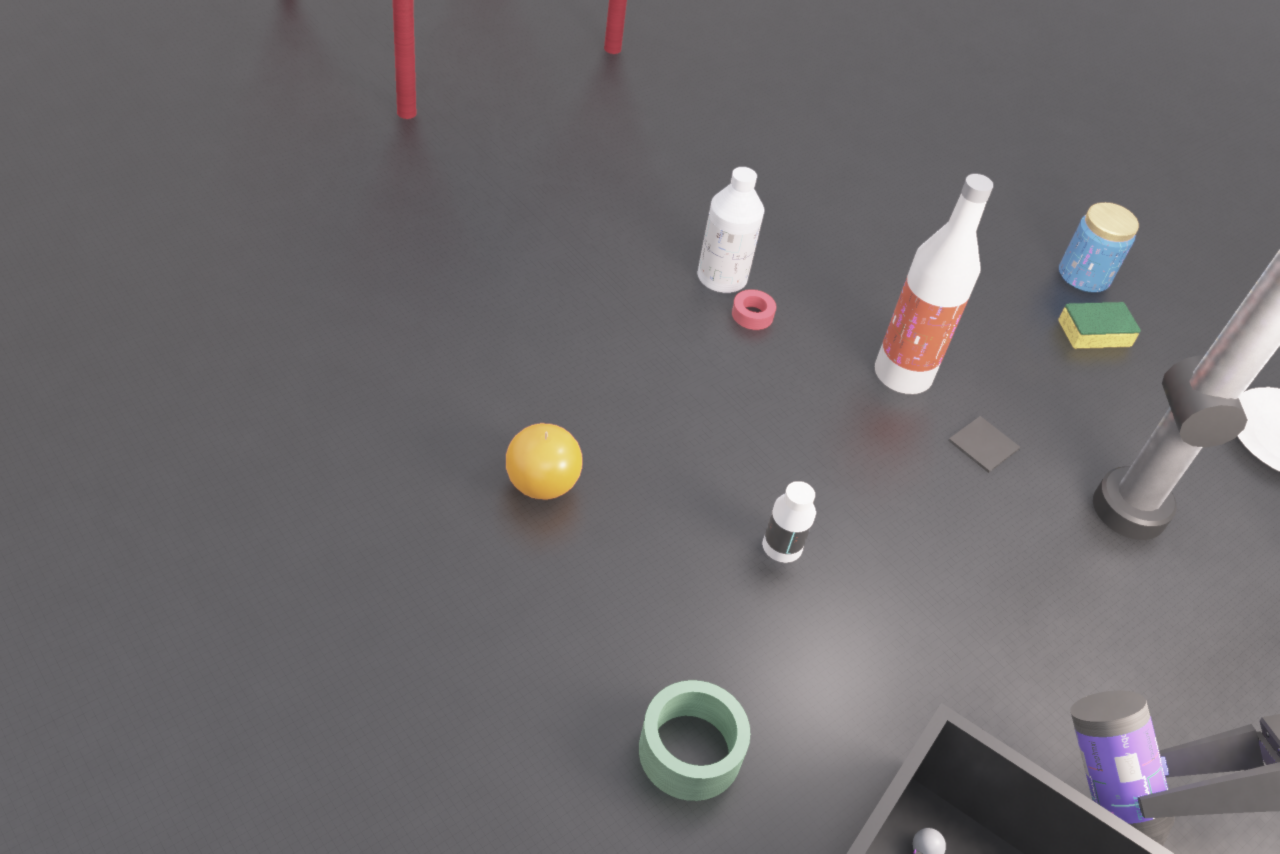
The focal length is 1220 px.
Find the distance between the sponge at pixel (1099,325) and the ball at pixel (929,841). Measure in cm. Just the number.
79.8
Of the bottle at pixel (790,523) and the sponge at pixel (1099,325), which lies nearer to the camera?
bottle
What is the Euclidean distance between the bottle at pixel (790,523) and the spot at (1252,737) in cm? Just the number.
47.4
